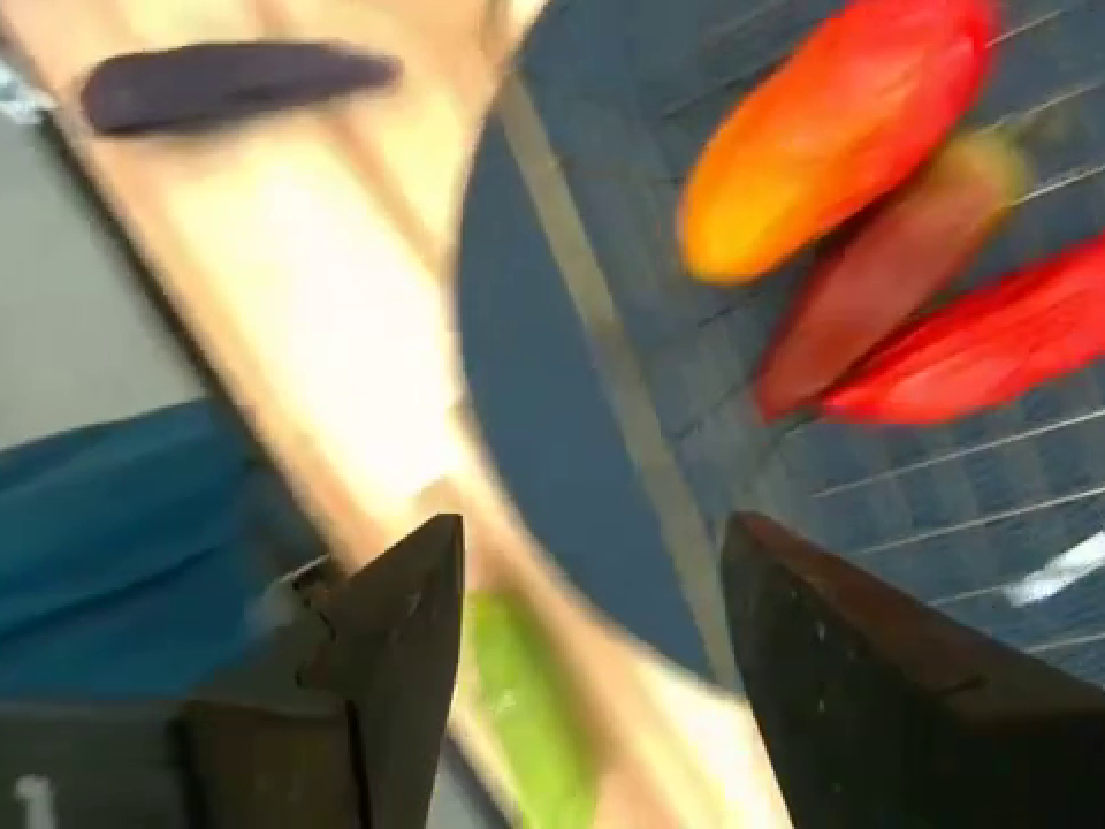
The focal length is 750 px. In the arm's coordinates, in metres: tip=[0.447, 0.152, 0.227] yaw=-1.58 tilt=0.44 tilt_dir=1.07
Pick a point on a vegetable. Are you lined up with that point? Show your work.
Vegetable: at (848, 116)
Going straight down, the gripper lands at: (752, 386)
Gap right in the picture: about 0.031 m
Gap up in the picture: about 0.095 m
Picture right, in the arm's axes = (cos(yaw), sin(yaw)) = (cos(-1.58), sin(-1.58)) = (-0.009, -1.000)
Picture up, in the arm's axes = (-sin(yaw), cos(yaw)) = (1.000, -0.009)
Move = gap right * picture right + gap up * picture up = 0.031 * (-0.009, -1.000) + 0.095 * (1.000, -0.009) = (0.095, -0.032) m
New position = tip + move = (0.447, 0.152) + (0.095, -0.032) = (0.542, 0.120) m
Length of the move = sqrt(0.095^2 + (-0.032)^2) = 0.100 m
Lined up (within 0.02 m)? 0.100 >= 0.02, so no
